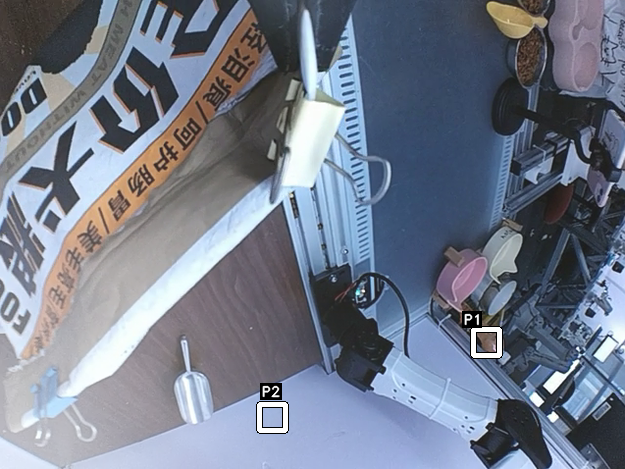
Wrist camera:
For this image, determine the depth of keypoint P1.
0.674 meters.
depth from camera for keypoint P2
0.631 meters.
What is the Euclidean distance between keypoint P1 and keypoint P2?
0.509 meters.
